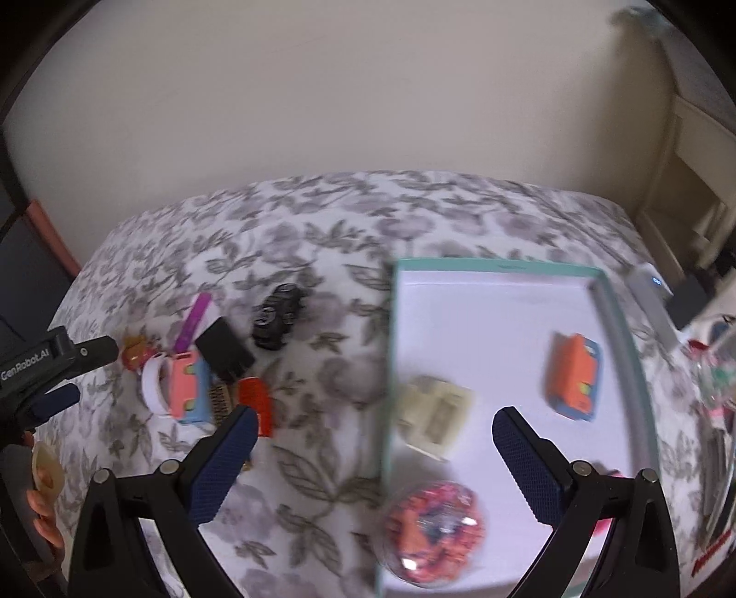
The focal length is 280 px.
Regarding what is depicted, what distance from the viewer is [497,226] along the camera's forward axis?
12.22 inches

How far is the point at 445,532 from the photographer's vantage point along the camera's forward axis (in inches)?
4.62

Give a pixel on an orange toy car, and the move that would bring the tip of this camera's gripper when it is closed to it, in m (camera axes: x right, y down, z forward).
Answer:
(573,376), offset (0.154, 0.005, 0.048)

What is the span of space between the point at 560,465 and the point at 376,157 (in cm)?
47.4

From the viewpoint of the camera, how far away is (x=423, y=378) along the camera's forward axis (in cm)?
21.8

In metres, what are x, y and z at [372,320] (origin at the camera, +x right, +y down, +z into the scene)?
(-0.001, -0.003, 0.256)

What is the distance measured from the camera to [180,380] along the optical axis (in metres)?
0.215

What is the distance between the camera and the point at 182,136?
0.388 m

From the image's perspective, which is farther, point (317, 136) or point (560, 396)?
point (317, 136)

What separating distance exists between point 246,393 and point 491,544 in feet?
0.722

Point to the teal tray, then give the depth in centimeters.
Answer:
(501, 267), 24.6 centimeters

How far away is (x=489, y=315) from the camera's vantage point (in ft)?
0.793

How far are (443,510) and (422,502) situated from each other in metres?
0.013

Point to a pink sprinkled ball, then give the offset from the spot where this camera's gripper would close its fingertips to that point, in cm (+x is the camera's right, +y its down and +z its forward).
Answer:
(432, 533), offset (3.0, 7.4, -1.2)

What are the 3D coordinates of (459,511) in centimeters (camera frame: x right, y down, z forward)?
(4.8, 10.4, 12.7)

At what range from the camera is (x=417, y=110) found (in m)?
0.337

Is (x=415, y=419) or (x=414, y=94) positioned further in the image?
(x=414, y=94)

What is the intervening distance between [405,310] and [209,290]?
0.240 metres

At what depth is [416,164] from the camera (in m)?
0.409

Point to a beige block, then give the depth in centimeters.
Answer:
(435,416), 17.6 centimeters
